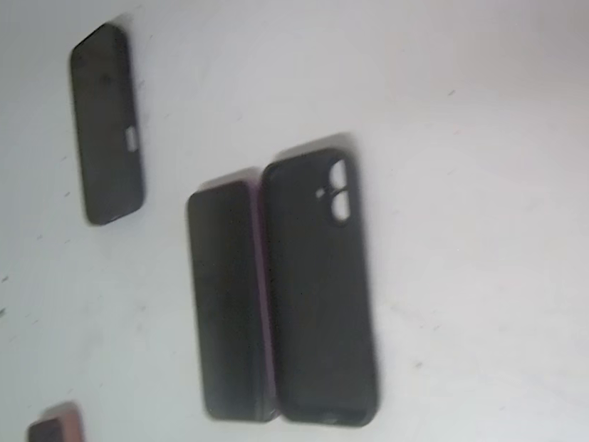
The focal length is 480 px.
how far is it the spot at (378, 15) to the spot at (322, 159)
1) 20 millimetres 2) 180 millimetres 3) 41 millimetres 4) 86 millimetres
4
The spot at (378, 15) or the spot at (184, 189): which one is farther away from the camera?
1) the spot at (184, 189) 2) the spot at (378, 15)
1
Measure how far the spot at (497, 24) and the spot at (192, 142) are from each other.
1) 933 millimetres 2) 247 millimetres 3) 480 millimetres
2
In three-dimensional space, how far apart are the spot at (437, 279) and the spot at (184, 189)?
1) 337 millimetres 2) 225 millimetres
2
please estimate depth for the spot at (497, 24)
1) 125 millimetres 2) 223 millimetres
2
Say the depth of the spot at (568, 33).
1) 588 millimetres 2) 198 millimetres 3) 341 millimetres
2
